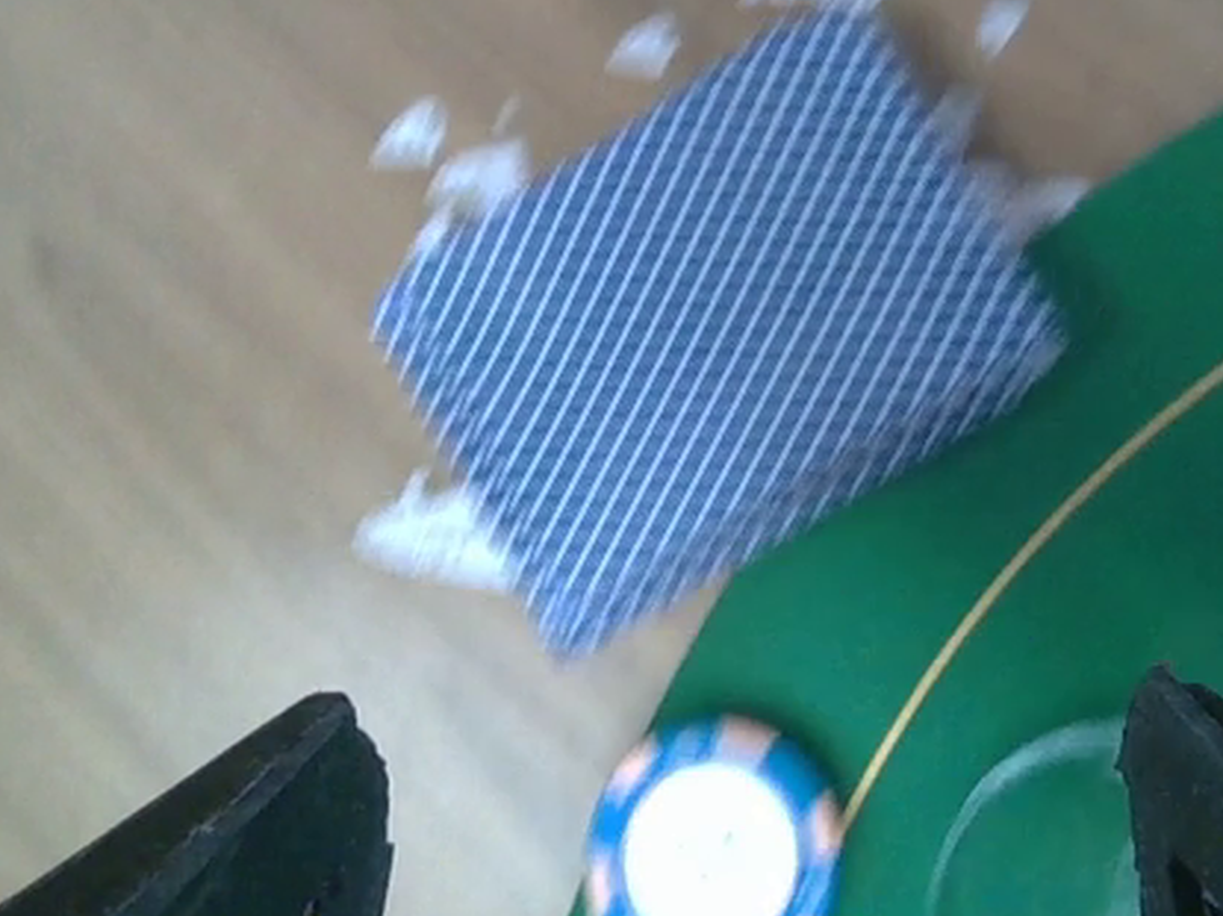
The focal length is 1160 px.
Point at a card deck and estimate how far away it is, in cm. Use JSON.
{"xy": [714, 310], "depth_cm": 17.8}
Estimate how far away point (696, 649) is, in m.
0.19
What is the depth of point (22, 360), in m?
0.22
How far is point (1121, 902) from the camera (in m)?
0.18
